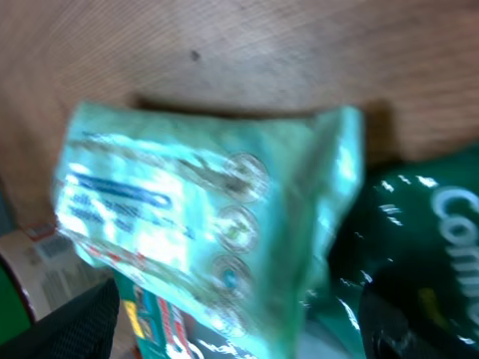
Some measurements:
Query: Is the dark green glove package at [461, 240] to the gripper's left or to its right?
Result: right
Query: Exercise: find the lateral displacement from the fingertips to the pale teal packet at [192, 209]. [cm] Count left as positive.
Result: 1.4
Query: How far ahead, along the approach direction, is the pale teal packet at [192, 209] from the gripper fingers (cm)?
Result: 1.6
